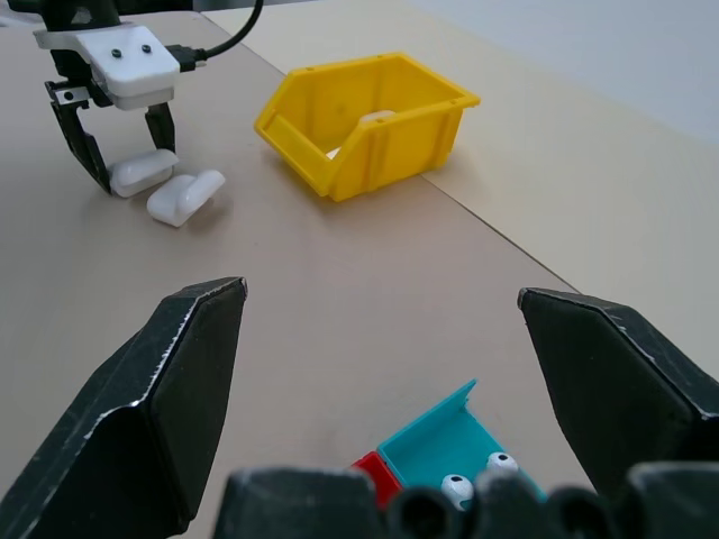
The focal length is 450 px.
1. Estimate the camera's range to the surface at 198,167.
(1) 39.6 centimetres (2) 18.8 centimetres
1
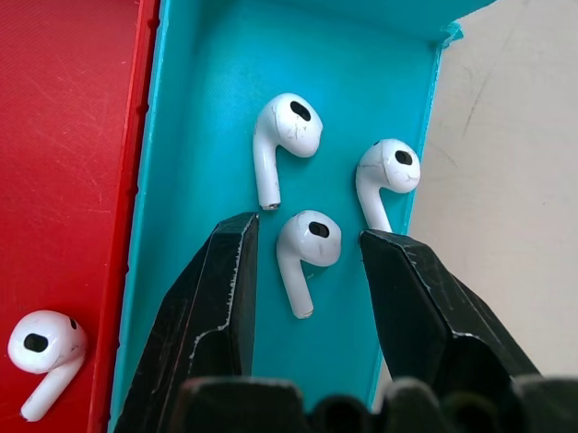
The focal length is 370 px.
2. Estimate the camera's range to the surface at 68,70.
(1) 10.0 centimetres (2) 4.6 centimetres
1
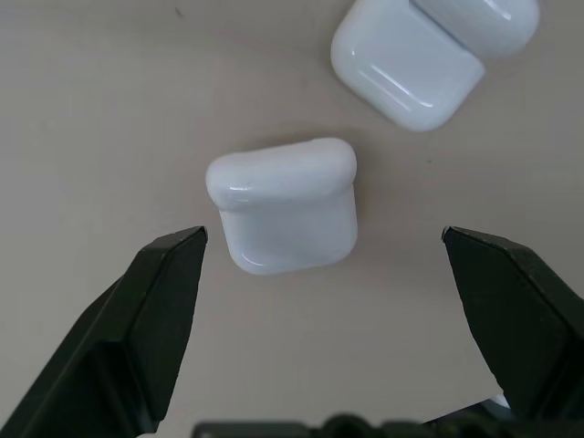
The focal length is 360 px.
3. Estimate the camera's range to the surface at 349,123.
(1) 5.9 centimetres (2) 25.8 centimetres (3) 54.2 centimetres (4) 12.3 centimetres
4
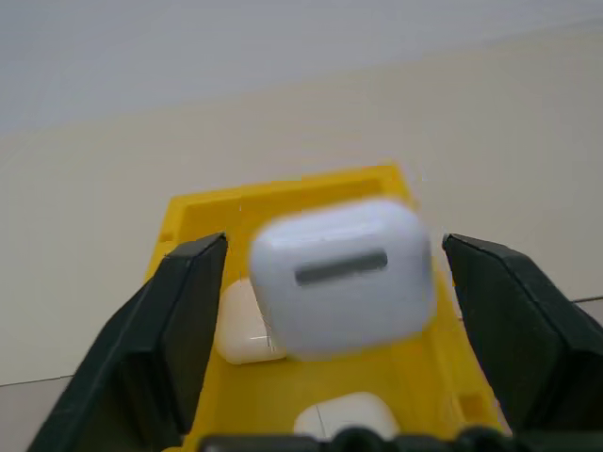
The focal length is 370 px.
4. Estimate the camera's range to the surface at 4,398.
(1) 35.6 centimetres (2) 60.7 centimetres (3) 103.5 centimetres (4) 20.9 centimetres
4
